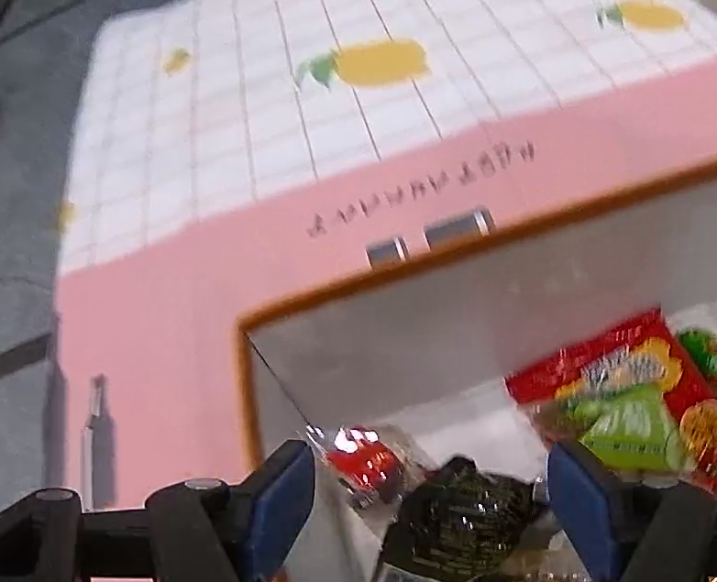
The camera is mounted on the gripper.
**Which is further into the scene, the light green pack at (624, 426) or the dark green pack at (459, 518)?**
The dark green pack is further.

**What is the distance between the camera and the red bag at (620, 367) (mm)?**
I'd estimate 318 mm.

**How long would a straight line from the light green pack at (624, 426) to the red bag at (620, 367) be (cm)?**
7.6 cm

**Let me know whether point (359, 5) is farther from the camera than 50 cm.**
Yes

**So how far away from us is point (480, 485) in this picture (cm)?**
About 29.8 cm from the camera.

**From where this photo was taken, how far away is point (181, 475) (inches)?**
Close to 15.0 in.

